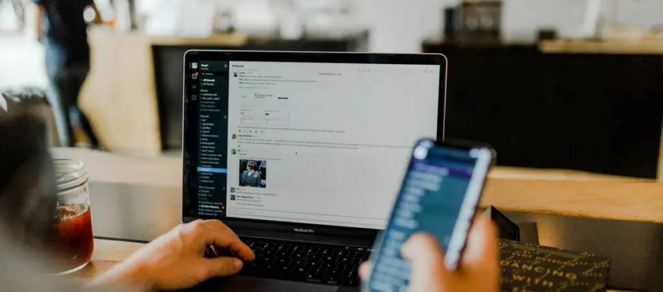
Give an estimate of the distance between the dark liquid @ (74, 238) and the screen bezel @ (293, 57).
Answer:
0.318 metres
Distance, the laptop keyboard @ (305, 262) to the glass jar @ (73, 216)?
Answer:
0.261 metres
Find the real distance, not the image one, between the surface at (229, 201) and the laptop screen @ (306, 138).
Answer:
0.121 metres
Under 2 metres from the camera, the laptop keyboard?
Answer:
yes
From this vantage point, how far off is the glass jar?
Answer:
0.837 metres
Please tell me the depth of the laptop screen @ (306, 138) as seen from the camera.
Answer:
0.890 metres
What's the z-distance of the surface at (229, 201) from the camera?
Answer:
0.914 metres
